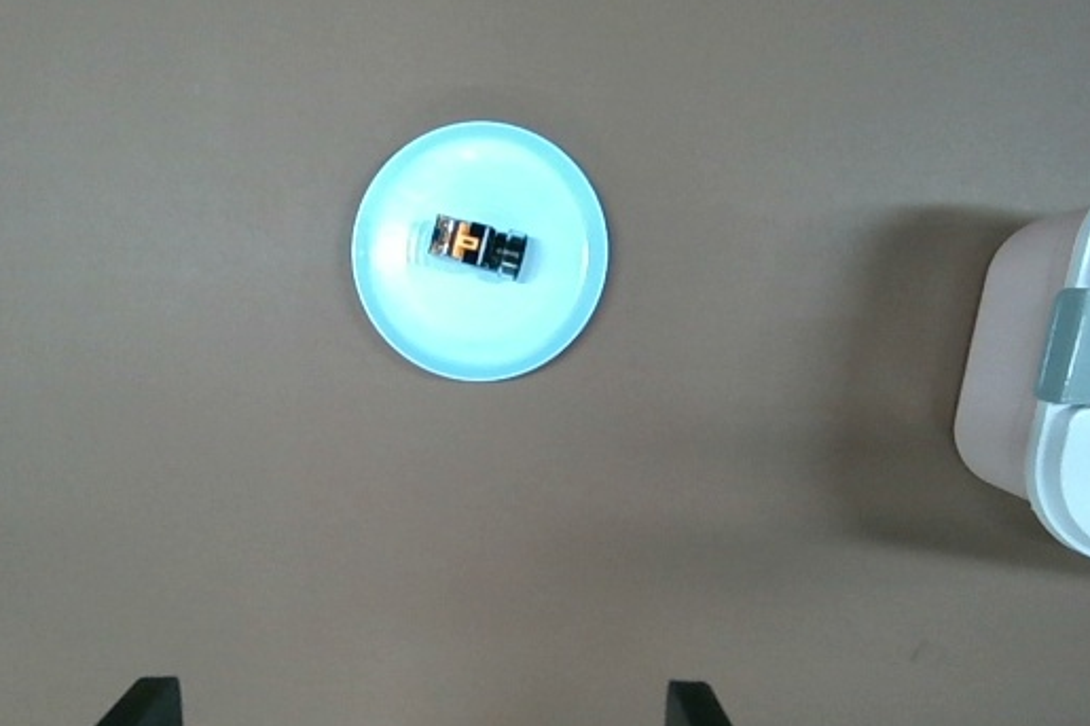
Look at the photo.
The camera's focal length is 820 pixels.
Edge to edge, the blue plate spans 18.5 cm.
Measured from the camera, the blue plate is 61.2 cm away.
